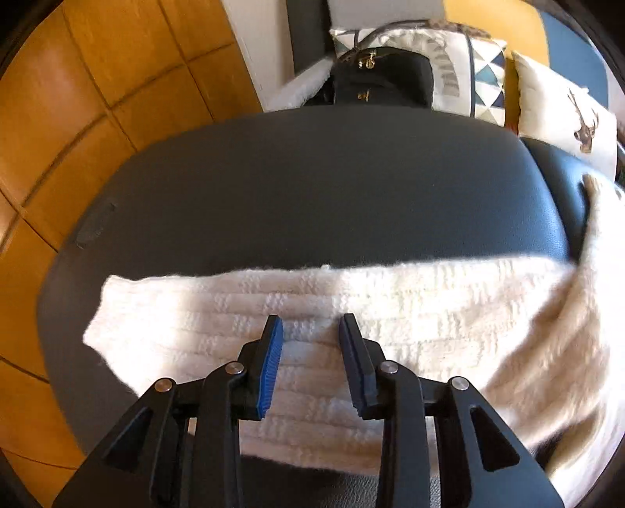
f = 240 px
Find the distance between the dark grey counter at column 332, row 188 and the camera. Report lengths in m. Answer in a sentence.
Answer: Relative to the camera, the dark grey counter at column 332, row 188 sits at a depth of 0.157 metres.
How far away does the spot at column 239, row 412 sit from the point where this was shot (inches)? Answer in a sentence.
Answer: The spot at column 239, row 412 lies at roughly 2.5 inches from the camera.
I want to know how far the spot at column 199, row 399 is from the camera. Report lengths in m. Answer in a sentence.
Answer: The estimated depth of the spot at column 199, row 399 from the camera is 0.066 metres.
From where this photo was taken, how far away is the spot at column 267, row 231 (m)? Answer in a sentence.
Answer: Measured from the camera, the spot at column 267, row 231 is 0.150 metres away.
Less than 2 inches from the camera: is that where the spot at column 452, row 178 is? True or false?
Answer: False.
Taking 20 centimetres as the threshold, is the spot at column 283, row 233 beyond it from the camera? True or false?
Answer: False.
